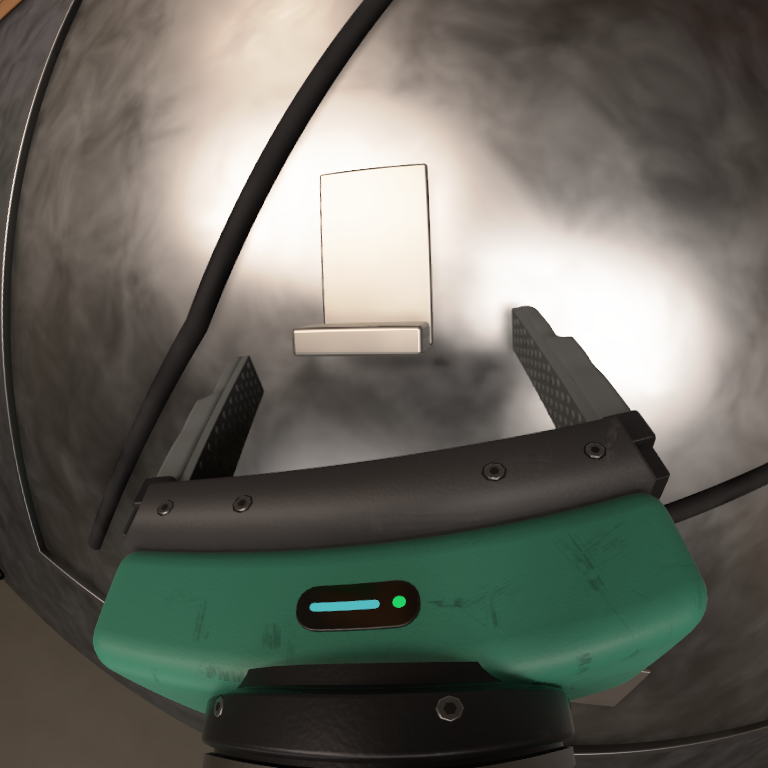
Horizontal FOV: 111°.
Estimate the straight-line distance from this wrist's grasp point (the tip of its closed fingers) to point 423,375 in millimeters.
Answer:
35

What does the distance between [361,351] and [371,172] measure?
91 millimetres

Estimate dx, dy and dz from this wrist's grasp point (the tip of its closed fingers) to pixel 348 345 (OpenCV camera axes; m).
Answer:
(-0.013, -0.001, -0.010)

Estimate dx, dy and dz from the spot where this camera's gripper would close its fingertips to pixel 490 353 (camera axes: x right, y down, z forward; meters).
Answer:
(0.051, 0.000, 0.017)

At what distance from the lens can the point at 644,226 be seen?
0.497 ft

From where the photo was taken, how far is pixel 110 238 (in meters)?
0.218

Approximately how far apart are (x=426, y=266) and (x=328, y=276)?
0.048 meters

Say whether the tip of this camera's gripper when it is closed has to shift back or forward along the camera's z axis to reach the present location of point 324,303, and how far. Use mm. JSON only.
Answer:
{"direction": "forward", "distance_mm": 27}

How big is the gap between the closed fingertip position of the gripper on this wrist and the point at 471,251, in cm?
6.4

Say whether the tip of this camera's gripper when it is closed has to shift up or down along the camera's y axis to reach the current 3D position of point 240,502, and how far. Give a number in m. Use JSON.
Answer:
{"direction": "down", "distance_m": 0.038}

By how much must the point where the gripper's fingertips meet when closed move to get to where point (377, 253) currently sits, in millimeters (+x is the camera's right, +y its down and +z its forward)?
(-2, -48, 16)

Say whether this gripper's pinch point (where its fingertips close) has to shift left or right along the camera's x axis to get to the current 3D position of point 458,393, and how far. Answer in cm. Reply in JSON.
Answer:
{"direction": "right", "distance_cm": 3.7}

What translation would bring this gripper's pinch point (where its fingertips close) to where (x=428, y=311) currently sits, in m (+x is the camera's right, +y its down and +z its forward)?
(0.022, -0.020, 0.017)

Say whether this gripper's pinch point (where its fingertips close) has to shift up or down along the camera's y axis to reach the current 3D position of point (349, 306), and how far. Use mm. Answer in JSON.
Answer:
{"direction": "up", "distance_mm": 24}

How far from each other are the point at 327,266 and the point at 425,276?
0.048 meters

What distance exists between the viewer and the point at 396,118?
6.55 inches

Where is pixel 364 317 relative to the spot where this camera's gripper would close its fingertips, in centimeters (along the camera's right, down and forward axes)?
(-0.8, -1.8, 2.4)

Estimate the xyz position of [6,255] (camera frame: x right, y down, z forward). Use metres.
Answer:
(-0.362, -0.123, 0.244)

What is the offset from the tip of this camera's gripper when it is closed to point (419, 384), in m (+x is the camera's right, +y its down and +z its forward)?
(0.018, 0.014, 0.028)

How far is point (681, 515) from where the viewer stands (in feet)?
0.549
